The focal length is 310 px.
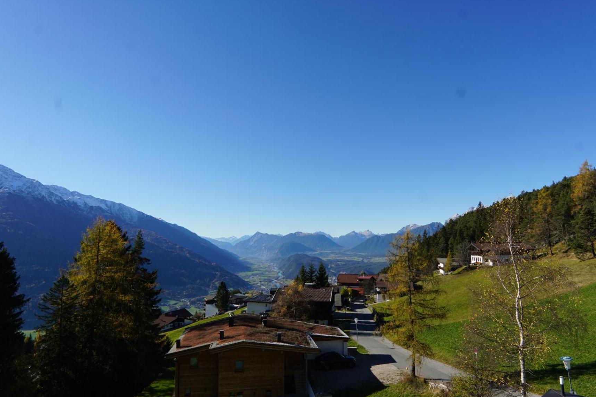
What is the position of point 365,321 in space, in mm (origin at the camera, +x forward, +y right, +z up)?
(60513, 13868, -24901)

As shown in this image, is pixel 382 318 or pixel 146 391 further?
pixel 382 318

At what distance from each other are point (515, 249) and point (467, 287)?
123 inches

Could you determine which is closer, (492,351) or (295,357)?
(492,351)

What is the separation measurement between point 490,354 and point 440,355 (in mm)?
17711

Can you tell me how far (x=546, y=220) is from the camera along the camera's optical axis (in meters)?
61.9

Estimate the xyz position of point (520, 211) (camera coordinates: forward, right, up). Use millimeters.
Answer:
(14996, 11441, -654)

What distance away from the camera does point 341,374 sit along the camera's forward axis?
96.2 ft

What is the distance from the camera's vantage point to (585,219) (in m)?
49.3

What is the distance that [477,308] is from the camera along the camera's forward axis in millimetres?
15143

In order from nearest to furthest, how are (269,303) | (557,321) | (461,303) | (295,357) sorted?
(557,321), (295,357), (461,303), (269,303)

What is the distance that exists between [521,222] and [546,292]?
413cm

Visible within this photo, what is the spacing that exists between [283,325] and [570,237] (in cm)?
6397

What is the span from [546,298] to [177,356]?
26.7 metres

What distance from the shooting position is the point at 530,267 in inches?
579

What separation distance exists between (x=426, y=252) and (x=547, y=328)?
1036 cm

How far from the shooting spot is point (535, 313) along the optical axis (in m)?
14.4

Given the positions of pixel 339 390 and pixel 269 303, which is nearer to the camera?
pixel 339 390

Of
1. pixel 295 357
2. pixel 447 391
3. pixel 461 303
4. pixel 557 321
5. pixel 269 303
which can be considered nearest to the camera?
pixel 557 321

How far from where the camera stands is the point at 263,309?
6694 centimetres

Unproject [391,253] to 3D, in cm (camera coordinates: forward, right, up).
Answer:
(2441, 767, -453)

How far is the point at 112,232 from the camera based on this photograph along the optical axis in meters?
28.0

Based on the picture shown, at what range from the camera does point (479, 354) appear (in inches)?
585
